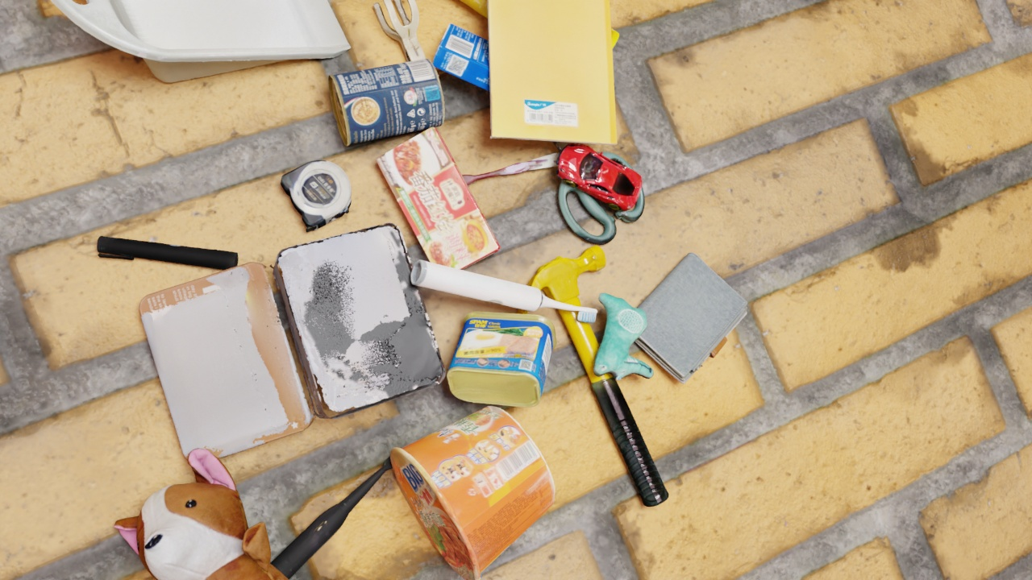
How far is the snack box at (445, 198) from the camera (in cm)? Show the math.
Endpoints: (405, 141), (470, 265)
Physical size ≈ 15.4 cm
Apparent size = √((470 − 405)² + (265 − 141)²) = 140 px
Focal length ≈ 740 px
Depth = focal length × physical size / apparent size = 740 × 15.4 / 140 = 81.4 cm
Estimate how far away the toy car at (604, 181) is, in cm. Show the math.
Endpoints: (559, 154), (638, 197)
Physical size ≈ 10.3 cm
Apparent size = √((638 − 559)² + (197 − 154)²) = 90 px
Depth = focal length × physical size / apparent size = 740 × 10.3 / 90 = 84.7 cm
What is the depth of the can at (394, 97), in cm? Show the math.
Endpoints: (333, 113), (441, 90)
Physical size ≈ 12.0 cm
Apparent size = √((441 − 333)² + (113 − 90)²) = 110 px
Depth = focal length × physical size / apparent size = 740 × 12.0 / 110 = 80.7 cm
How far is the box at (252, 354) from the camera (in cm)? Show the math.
Endpoints: (161, 385), (419, 297)
Physical size ≈ 27.3 cm
Apparent size = √((419 − 161)² + (385 − 297)²) = 273 px
Depth = focal length × physical size / apparent size = 740 × 27.3 / 273 = 74.0 cm
